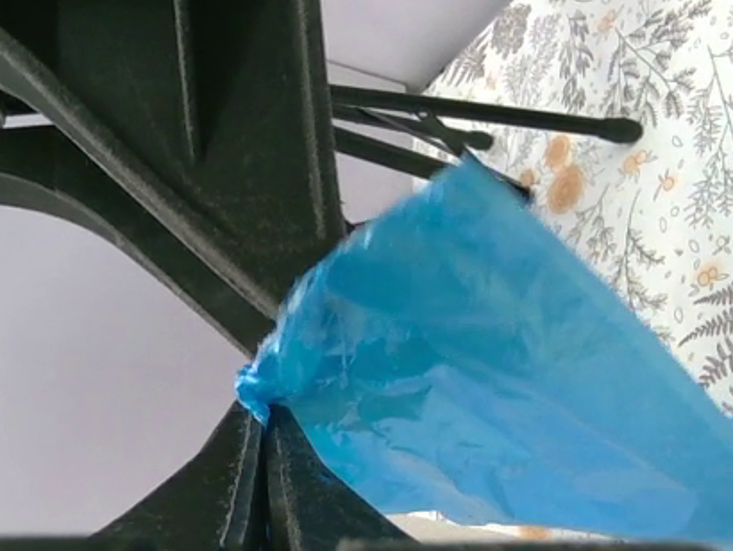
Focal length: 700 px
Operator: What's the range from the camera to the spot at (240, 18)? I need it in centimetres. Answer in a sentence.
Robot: It's about 12.9 cm away.
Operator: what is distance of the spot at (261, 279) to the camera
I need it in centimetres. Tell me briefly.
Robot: 11.4 cm from the camera.
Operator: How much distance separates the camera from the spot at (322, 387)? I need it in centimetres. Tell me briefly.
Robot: Close to 14.7 cm.
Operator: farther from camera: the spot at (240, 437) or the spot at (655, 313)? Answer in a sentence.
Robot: The spot at (655, 313) sits farther back.
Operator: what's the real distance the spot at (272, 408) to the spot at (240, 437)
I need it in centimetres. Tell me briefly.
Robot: Looks like 1.8 cm.
